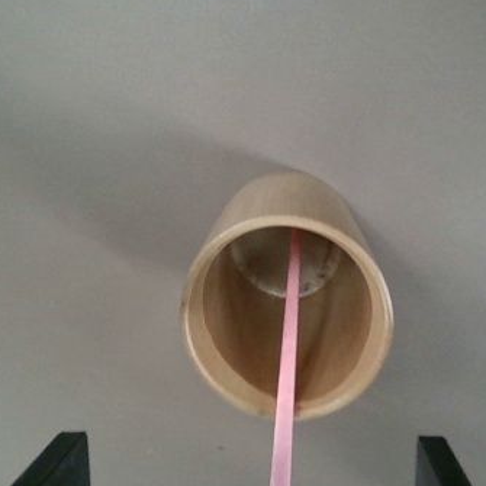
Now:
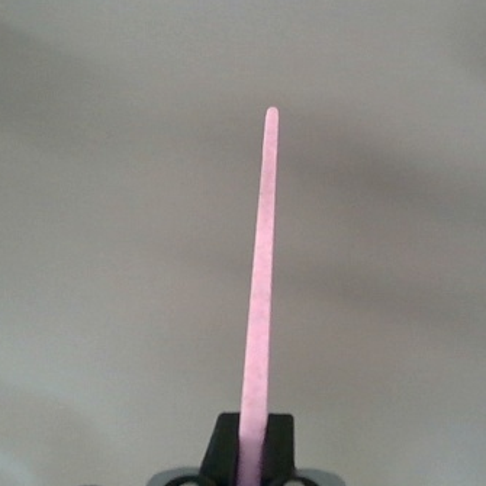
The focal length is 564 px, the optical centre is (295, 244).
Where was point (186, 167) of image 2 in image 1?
out of view
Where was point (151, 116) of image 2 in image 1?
out of view
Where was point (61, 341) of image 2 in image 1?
out of view
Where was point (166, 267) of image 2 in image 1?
out of view
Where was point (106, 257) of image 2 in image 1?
out of view
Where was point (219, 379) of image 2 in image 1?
out of view
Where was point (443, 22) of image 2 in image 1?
[7, 140]
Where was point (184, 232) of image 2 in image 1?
out of view
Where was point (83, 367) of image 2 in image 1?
out of view
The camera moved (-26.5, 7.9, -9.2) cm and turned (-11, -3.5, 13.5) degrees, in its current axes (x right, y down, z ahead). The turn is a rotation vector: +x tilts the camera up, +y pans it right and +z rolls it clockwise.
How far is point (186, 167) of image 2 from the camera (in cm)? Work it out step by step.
In image 1: out of view, so can't triangulate
Depth ≈ 44.4 cm
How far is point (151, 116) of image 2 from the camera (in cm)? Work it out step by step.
In image 1: out of view, so can't triangulate
Depth ≈ 42.6 cm
